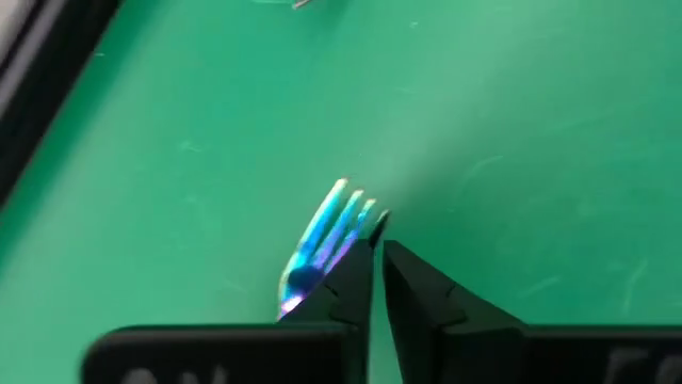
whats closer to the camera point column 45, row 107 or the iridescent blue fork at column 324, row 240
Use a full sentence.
The nearer to the camera, of point column 45, row 107 and the iridescent blue fork at column 324, row 240, is the iridescent blue fork at column 324, row 240.

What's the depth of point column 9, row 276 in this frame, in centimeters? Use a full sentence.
From the viewpoint of this photo, point column 9, row 276 is 15 centimeters away.

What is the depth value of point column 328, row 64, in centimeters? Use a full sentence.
From the lens, point column 328, row 64 is about 13 centimeters away.

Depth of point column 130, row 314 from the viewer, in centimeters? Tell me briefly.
The depth of point column 130, row 314 is 14 centimeters.

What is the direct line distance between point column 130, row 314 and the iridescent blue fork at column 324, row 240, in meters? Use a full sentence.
distance from point column 130, row 314 to the iridescent blue fork at column 324, row 240 is roughly 0.09 meters

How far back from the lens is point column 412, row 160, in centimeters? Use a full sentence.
The estimated depth of point column 412, row 160 from the camera is 12 centimeters.

